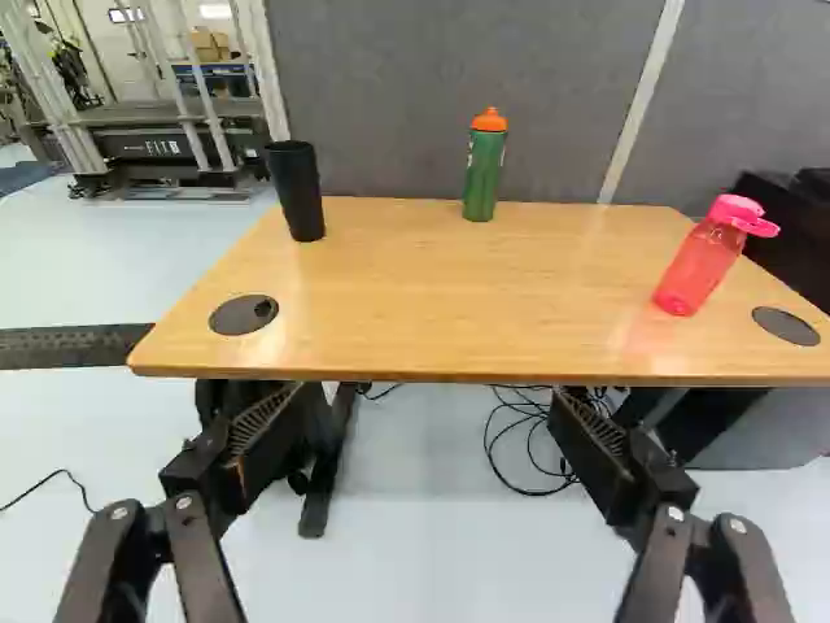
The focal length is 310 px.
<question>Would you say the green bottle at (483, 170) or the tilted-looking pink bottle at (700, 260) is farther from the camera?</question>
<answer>Looks like the green bottle.</answer>
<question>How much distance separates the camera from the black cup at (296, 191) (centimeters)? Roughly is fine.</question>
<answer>Looks like 54 centimetres.</answer>
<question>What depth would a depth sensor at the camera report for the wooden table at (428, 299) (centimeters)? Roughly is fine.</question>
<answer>About 49 centimetres.</answer>
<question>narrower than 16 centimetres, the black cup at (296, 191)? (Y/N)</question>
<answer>Y</answer>
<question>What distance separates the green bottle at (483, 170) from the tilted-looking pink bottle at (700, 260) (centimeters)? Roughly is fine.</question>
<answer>Estimated: 41 centimetres.</answer>
